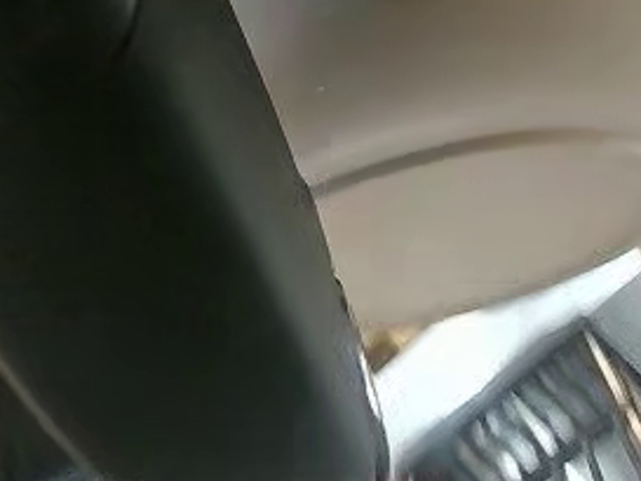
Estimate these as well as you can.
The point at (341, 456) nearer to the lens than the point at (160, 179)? No.
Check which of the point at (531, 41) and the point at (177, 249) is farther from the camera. point at (531, 41)
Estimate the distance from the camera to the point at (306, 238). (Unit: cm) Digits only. 7.3
